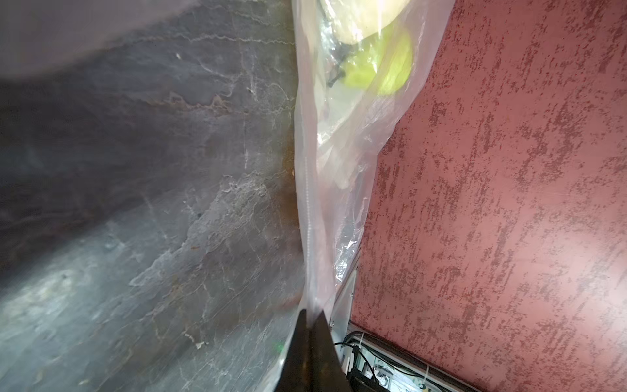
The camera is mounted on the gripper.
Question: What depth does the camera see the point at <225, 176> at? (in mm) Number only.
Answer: 135

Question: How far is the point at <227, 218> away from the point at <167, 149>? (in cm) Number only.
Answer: 5.5

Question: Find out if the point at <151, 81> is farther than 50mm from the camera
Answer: yep

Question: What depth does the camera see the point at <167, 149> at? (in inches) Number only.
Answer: 4.0

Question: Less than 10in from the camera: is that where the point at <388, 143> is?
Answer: nope

